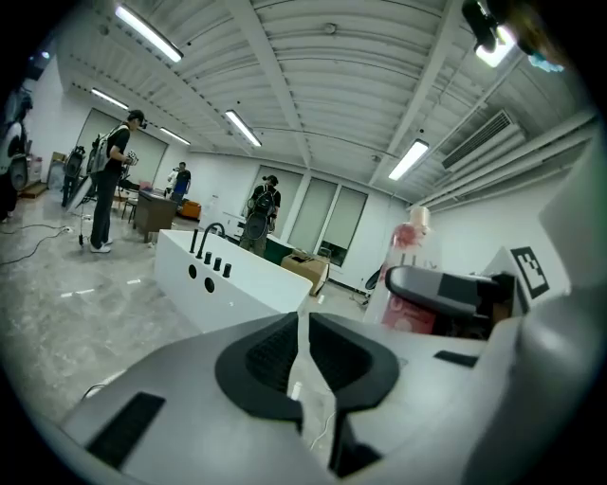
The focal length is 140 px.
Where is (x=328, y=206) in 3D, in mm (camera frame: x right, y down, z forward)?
(712, -1062, 4047)

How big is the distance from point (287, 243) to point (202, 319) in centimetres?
336.1

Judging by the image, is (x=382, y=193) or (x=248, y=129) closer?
(x=248, y=129)

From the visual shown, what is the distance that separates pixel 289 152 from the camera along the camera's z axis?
3.739 meters

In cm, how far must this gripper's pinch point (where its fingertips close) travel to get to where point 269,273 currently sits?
125.4

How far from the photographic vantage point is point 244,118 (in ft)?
8.364

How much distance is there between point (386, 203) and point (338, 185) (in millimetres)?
1486

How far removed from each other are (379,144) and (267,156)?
335.2 cm

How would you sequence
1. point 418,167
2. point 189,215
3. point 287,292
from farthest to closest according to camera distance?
point 189,215 > point 418,167 > point 287,292

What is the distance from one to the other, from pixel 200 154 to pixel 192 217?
9.782ft

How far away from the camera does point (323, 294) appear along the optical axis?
3.051 m

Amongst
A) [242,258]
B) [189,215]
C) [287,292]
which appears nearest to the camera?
[287,292]

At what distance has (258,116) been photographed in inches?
93.73

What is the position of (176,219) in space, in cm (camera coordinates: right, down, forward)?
(-417.0, -76.4, 376.2)

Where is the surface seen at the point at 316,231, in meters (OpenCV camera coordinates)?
(0.353, -0.316, 4.107)

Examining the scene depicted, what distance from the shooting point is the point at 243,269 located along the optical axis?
1.148 m

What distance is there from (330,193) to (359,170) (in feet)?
3.426

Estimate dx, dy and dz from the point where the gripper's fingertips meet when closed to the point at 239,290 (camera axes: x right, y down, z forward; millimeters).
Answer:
(-409, 245, 711)

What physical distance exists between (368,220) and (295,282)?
324.6cm

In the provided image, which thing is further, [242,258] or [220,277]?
[242,258]

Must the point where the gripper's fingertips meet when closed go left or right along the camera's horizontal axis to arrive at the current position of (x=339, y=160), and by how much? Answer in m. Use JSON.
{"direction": "right", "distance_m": 0.894}

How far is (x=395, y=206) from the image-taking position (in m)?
3.601

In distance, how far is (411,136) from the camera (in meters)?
1.633

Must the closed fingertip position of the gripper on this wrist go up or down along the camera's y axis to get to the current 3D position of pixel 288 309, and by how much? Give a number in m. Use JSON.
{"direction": "down", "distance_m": 0.343}

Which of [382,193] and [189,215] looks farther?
[189,215]

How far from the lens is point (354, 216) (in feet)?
12.820

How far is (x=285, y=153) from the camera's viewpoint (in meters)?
3.934
